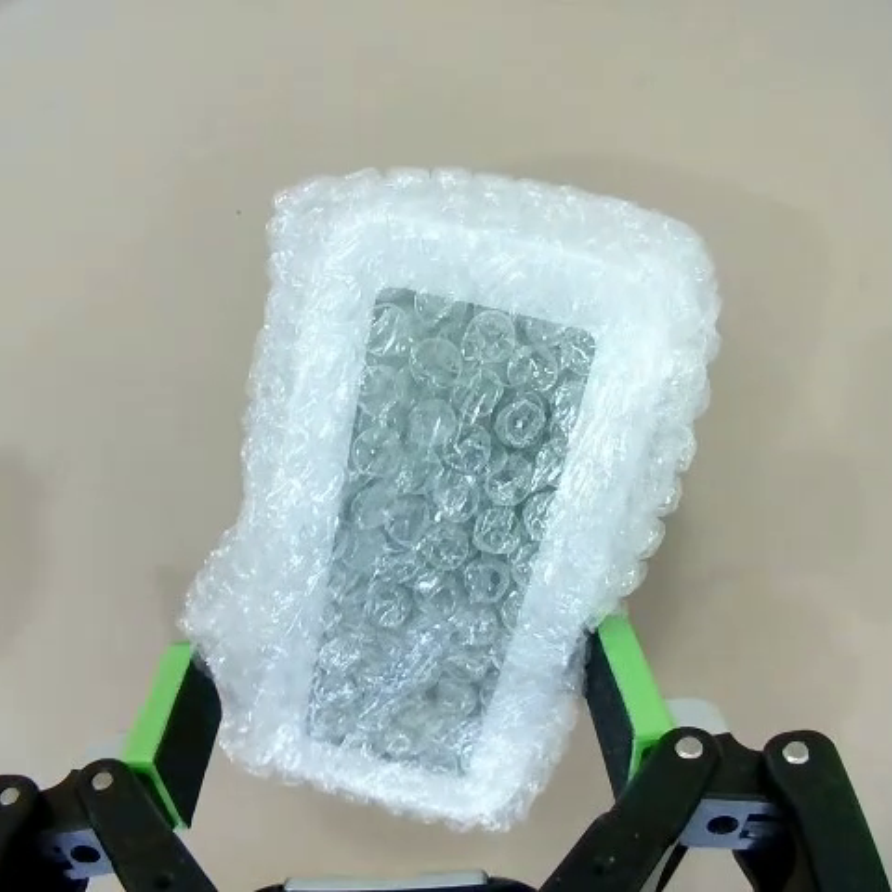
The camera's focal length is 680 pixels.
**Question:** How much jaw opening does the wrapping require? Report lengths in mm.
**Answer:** 87 mm

